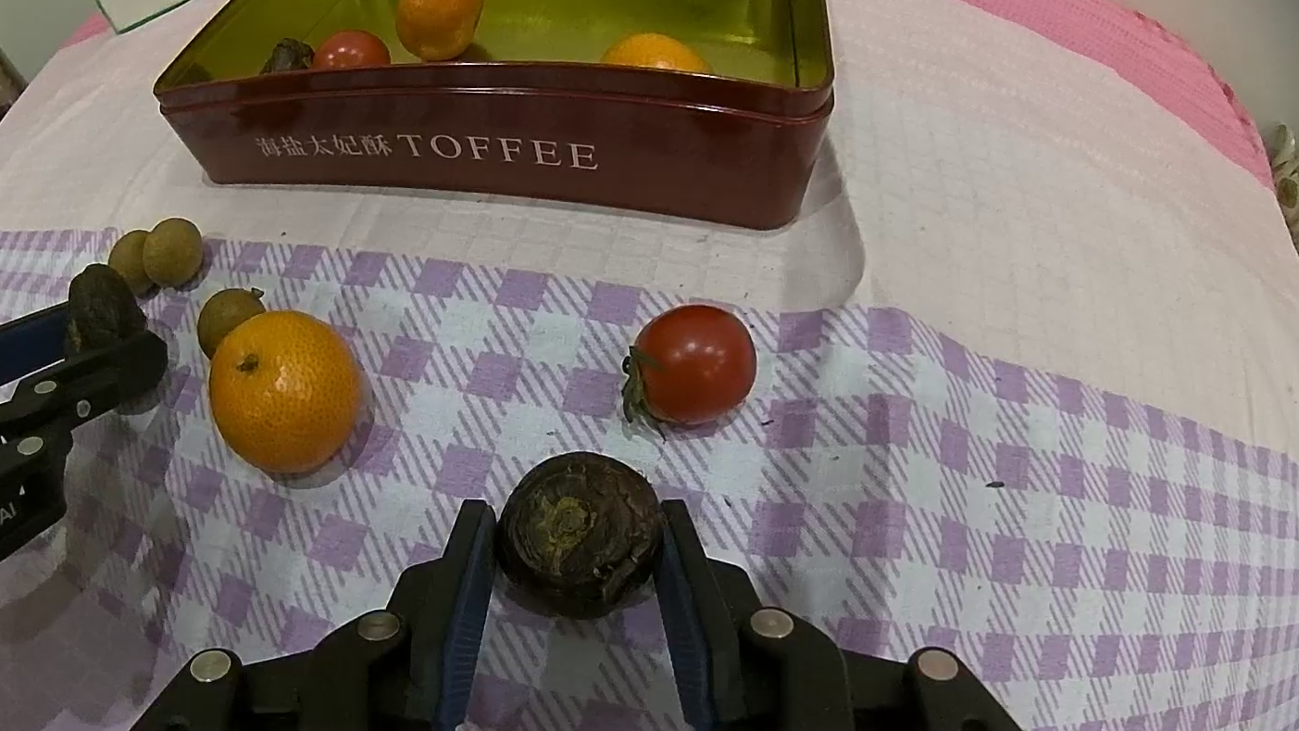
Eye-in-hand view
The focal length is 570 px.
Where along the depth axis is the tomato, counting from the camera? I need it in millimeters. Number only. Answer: 120
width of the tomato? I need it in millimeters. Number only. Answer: 30
